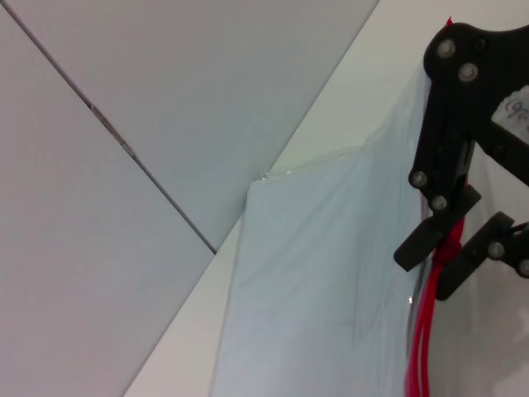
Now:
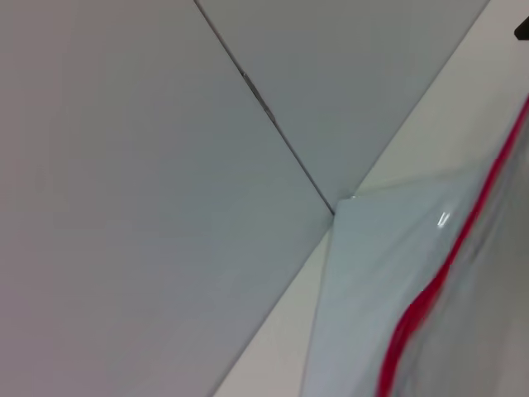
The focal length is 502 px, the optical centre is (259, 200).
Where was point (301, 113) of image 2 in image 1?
[166, 146]
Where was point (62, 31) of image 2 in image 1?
out of view
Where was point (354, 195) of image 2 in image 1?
[234, 228]
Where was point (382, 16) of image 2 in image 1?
[253, 39]
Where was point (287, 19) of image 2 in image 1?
[141, 44]
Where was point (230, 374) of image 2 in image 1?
out of view
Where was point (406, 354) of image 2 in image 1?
out of view
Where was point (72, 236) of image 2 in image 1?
out of view
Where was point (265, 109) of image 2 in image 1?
[122, 144]
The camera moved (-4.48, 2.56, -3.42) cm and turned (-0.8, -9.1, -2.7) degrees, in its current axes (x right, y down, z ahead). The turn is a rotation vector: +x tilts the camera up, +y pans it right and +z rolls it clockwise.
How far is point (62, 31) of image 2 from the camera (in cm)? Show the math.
In image 1: out of view, so can't triangulate
Estimated depth ≈ 30.8 cm
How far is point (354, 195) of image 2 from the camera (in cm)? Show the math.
In image 1: (234, 228)
Lens distortion: small
Without the rotation = (234, 228) rotated by (0.8, 9.1, 2.7) degrees = (313, 222)
Shift in x = 313 - 354 = -41 px
Pixels from centre = 313 - 259 = 54 px
Depth = (focal length · move right - pixels from centre · move ahead) / shift = (502 · (-4.48) - 54 · (-3.42)) / (-41) = (-2248.96 - (-184.68)) / (-41) = -2064.28 / (-41) = 50.3 cm
